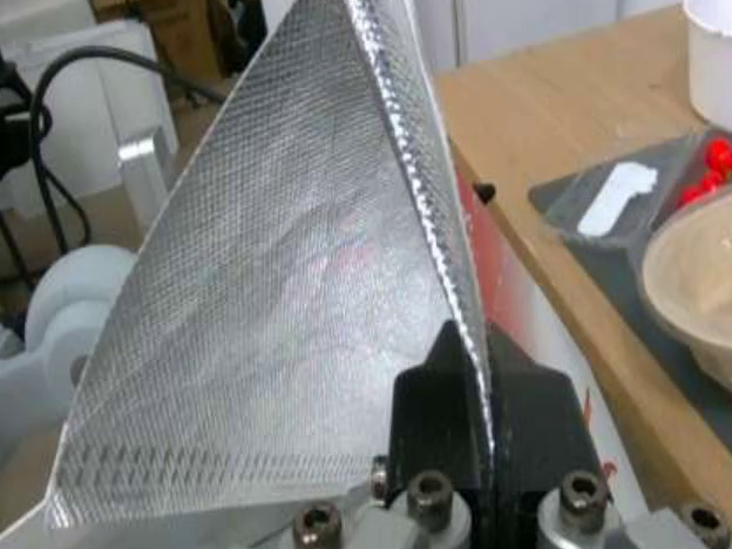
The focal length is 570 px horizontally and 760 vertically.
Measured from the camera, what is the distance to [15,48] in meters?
2.731

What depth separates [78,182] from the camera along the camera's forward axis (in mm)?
2723

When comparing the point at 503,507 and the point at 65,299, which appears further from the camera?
the point at 65,299

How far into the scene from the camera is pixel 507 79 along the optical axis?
83.9 cm

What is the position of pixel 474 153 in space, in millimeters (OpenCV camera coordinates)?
(132, -109, 693)

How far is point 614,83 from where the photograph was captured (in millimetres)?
763

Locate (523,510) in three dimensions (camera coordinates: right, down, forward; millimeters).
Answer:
(26, 29, 90)

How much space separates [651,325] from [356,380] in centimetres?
34.6

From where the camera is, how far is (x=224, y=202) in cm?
16.3

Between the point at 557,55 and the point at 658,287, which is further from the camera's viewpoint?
the point at 557,55

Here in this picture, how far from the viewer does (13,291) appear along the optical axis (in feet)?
7.273

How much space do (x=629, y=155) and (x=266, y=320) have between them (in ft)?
1.840

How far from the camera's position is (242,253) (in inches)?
6.61

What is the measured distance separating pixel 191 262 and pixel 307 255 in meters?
0.032

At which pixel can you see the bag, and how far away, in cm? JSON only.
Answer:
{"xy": [271, 297], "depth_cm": 17.2}

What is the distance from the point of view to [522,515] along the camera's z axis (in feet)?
0.294

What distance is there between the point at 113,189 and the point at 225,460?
2.829 metres

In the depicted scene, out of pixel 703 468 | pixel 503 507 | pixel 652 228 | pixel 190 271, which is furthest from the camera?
pixel 652 228
